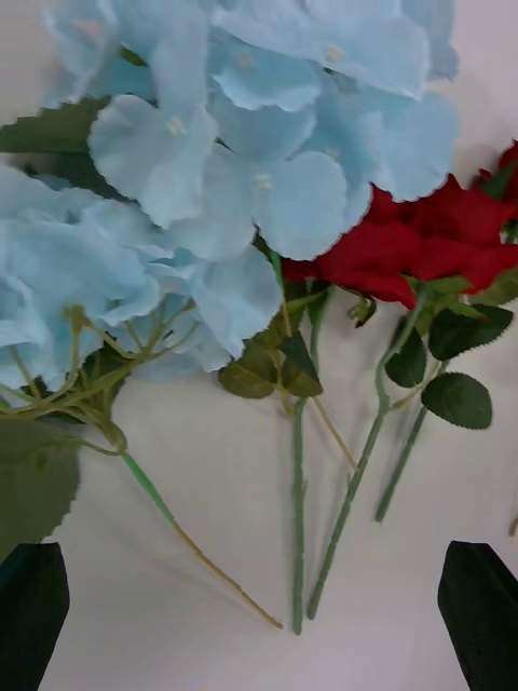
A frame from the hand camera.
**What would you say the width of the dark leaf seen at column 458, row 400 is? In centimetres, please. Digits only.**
4.2

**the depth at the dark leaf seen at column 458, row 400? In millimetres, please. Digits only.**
264

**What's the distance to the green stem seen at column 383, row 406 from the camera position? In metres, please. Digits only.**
0.278

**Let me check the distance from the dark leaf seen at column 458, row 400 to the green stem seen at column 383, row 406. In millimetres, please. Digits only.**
45

